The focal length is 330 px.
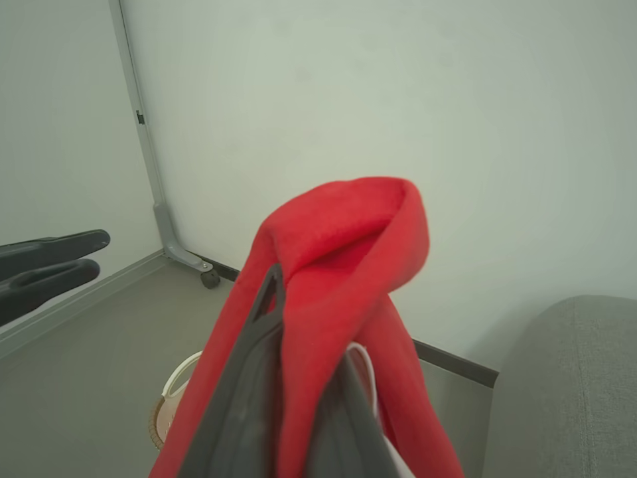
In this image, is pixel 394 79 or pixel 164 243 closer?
pixel 394 79

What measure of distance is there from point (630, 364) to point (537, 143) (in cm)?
31.9

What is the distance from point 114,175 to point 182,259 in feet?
1.00

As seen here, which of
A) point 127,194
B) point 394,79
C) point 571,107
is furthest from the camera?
point 127,194

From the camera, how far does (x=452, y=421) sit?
61.6cm

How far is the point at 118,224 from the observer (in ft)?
2.97

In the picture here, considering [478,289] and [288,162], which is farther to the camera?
[288,162]

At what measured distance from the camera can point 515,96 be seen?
486 millimetres

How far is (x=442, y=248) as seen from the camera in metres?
0.63

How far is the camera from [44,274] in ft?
0.45

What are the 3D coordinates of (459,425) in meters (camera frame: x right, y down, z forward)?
(0.281, 0.368, 0.614)

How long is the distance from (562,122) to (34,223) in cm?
105.6

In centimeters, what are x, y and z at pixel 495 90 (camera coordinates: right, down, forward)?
(26.2, -21.8, 49.5)

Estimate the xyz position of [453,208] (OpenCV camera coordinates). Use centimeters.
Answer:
(24.3, -5.4, 59.4)

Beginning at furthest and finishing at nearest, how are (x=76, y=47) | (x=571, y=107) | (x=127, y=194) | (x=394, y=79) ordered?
(x=127, y=194)
(x=76, y=47)
(x=394, y=79)
(x=571, y=107)

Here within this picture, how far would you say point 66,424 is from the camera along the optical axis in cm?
59.8

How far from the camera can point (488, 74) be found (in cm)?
49.4

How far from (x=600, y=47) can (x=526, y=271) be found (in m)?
0.34

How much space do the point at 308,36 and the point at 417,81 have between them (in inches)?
8.59

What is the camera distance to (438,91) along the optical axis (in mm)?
536

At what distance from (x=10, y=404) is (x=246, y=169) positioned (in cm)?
75.3

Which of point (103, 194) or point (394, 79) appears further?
point (103, 194)

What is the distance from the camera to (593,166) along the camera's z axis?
1.534 ft
